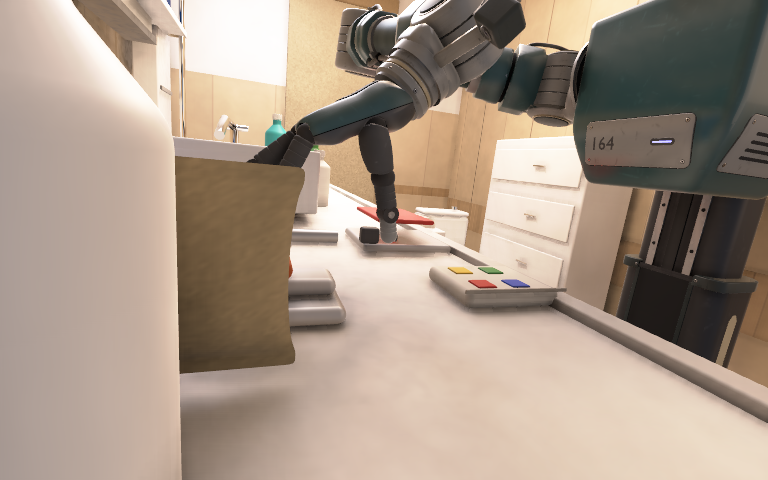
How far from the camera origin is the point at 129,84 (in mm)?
94

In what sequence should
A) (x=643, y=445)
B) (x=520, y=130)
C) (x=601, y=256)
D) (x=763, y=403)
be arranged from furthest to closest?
(x=520, y=130)
(x=601, y=256)
(x=763, y=403)
(x=643, y=445)

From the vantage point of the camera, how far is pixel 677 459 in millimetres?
190

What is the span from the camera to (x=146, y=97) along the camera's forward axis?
3.92 inches

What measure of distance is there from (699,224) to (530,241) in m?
1.470

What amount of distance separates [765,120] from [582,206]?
1.379 m

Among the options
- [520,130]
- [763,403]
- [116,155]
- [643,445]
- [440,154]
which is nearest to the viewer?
[116,155]

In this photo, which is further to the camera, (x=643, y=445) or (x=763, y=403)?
(x=763, y=403)

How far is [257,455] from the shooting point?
166mm

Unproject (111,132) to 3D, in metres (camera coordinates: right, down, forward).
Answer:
(-0.063, -0.025, 0.082)

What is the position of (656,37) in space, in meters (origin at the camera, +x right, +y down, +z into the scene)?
(0.314, -0.233, 0.410)

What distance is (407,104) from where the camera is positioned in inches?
12.20

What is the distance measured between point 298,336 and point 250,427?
9.9 cm

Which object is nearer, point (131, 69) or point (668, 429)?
point (668, 429)

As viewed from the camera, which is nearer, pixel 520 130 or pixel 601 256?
pixel 601 256

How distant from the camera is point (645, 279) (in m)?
0.568

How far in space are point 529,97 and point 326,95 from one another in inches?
101.46

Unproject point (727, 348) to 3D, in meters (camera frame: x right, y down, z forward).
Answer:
(0.496, 0.157, 0.514)

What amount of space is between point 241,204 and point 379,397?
0.138m

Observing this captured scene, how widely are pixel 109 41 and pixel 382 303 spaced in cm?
192.9

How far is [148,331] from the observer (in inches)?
3.94

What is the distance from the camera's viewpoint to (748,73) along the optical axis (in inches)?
13.18

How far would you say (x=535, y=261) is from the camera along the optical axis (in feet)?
6.148
